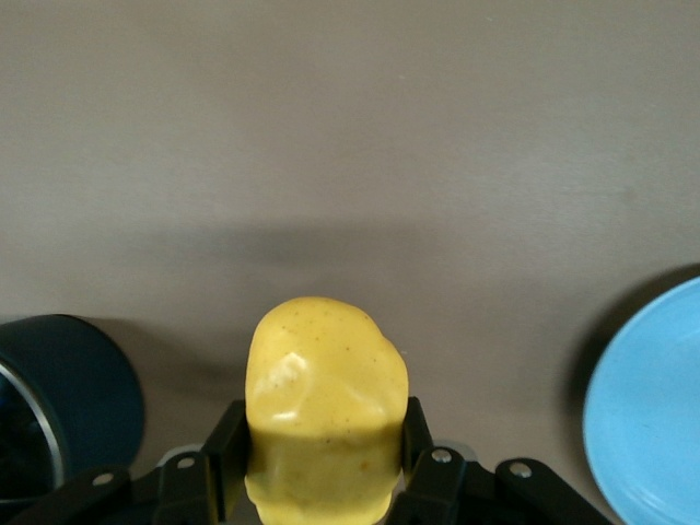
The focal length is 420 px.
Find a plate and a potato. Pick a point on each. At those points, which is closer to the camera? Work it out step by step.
Plate: at (642, 398), depth ≈ 27.0 cm
Potato: at (326, 380), depth ≈ 13.0 cm
Comparison: 13.0 < 27.0
Closer: potato
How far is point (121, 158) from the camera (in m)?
0.33
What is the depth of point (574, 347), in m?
0.28
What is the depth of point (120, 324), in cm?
34.4
